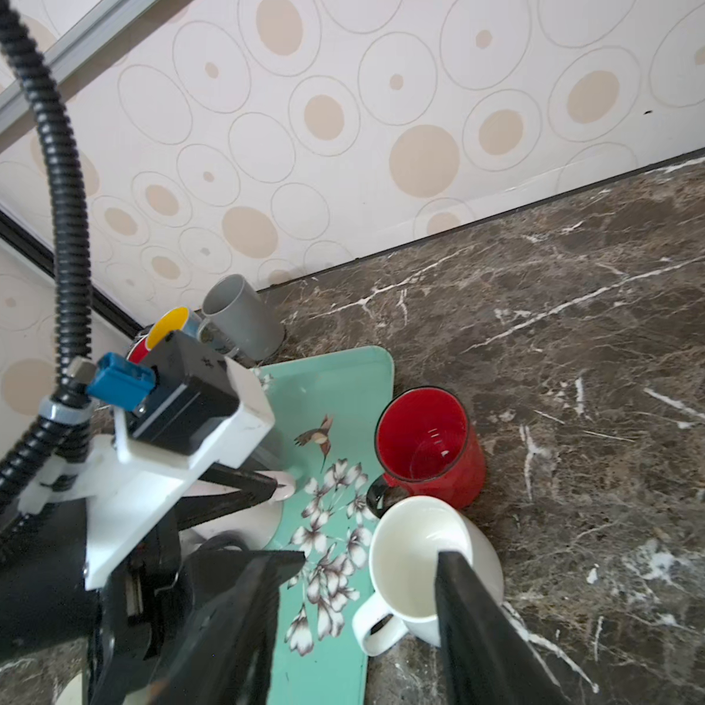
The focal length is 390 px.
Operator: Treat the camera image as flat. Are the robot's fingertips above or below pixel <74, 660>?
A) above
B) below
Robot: A
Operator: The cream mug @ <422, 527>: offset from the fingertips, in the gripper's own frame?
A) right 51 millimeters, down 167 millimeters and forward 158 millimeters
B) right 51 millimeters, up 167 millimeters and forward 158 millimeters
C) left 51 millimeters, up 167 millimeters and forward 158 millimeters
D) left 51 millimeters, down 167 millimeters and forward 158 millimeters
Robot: A
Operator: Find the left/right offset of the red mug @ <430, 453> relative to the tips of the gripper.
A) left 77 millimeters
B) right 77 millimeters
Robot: B
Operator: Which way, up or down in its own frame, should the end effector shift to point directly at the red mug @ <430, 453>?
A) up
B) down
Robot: B
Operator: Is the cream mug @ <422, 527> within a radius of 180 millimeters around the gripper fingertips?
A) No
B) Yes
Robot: A
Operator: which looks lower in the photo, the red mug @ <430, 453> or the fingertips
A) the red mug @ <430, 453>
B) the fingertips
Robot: B
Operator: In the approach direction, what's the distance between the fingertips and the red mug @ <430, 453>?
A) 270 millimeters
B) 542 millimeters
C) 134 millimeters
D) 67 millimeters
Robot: A
